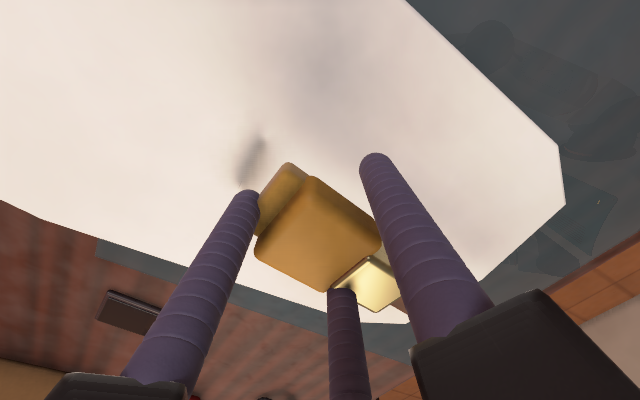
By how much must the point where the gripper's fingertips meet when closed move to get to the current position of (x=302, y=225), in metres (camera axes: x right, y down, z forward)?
(-0.009, 0.006, -0.030)

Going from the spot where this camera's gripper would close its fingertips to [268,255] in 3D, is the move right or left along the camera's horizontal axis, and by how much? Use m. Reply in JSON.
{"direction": "left", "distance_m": 0.027}

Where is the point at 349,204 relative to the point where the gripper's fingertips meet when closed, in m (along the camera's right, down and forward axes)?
(0.015, -0.004, -0.017)

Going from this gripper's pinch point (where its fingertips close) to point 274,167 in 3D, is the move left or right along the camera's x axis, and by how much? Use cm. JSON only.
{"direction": "left", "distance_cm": 3.9}

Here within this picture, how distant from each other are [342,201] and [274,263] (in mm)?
48

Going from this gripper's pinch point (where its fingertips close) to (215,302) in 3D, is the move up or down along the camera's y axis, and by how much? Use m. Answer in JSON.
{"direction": "down", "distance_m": 0.025}

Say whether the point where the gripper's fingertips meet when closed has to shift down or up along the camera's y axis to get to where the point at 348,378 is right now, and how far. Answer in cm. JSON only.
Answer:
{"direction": "down", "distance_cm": 6.4}

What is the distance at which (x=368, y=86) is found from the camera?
0.557ft

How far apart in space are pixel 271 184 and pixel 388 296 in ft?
0.30

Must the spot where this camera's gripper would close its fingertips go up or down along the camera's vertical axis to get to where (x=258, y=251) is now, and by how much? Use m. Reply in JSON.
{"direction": "down", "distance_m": 0.020}

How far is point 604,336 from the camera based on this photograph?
1536 millimetres

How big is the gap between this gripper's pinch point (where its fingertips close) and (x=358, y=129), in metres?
0.08

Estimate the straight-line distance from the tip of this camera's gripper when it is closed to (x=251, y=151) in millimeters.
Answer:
88

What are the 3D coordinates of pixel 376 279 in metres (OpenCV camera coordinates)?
(0.030, 0.043, 0.127)

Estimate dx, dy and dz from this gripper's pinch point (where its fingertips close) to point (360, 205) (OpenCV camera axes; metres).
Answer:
(0.038, -0.001, 0.084)

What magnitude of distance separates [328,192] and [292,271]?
0.155ft

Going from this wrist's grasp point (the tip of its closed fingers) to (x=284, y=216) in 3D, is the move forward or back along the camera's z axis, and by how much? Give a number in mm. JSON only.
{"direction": "back", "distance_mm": 29}

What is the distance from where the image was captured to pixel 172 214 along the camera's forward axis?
0.22 metres

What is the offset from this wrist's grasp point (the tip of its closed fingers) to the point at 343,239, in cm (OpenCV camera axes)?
(1.1, 1.3, -2.6)

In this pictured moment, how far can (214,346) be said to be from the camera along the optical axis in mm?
397
